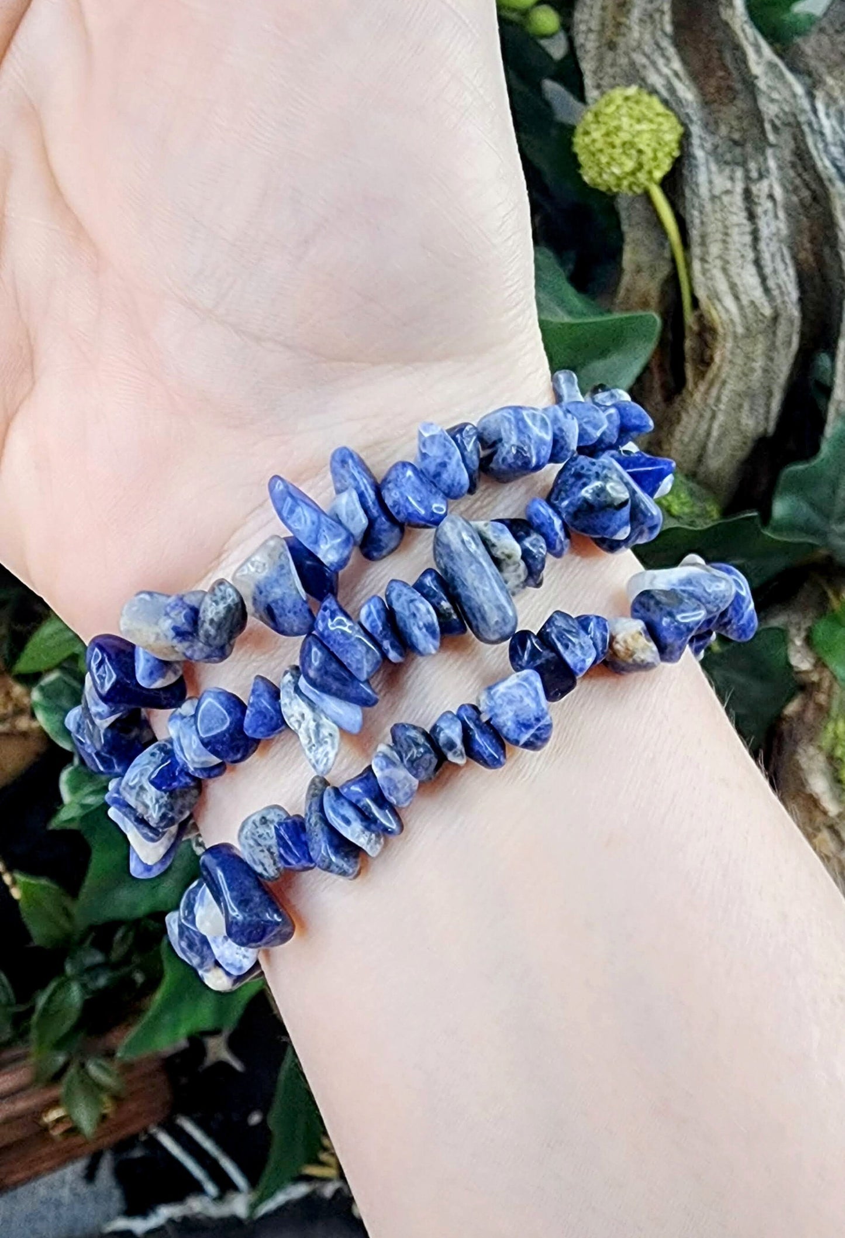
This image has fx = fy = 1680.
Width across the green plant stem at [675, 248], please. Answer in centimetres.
Close to 0.2 cm.
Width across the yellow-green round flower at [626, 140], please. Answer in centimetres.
Close to 1.5 cm.
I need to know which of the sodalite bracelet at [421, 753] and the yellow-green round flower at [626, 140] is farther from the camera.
The yellow-green round flower is more distant.
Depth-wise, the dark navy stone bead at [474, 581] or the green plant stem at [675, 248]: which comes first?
The nearer one is the dark navy stone bead.
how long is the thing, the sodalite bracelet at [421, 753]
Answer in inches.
Around 2.6 in long.
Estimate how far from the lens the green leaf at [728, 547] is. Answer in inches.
9.3 in.
